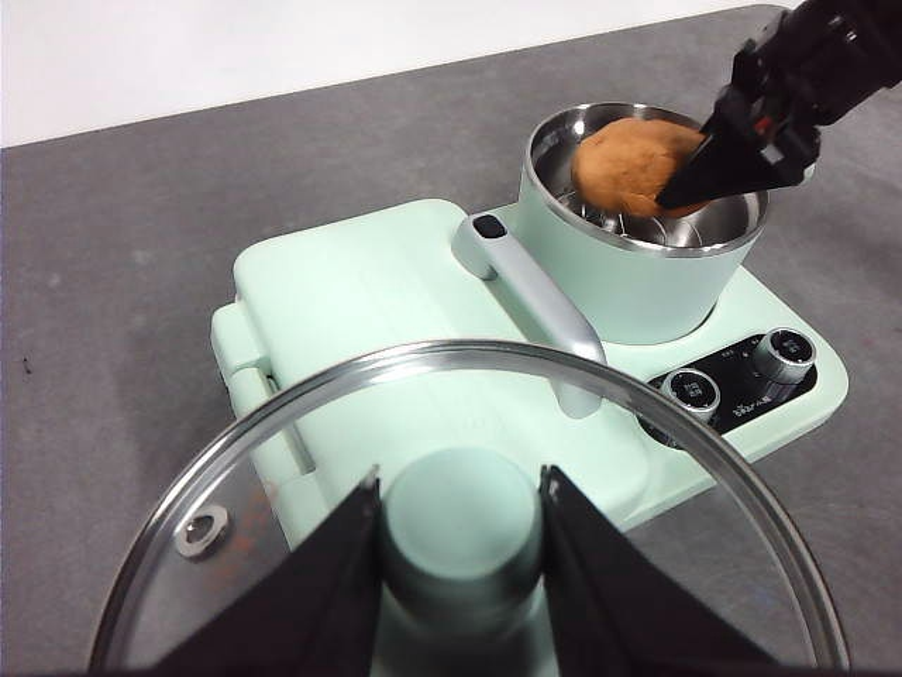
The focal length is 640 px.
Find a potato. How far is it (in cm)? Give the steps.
Location: (634, 158)
Edges: (571, 166), (677, 168)
Size in pixels = √((677 - 571)² + (168 - 166)²) = 106 px
Physical size ≈ 6.7 cm
Depth = focal length × physical size / size in pixels = 640 × 6.7 / 106 = 40.5 cm
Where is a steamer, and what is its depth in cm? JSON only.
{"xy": [634, 282], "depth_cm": 38.1}
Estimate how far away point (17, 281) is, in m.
0.492
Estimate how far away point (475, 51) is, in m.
0.782
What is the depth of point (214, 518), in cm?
15.9
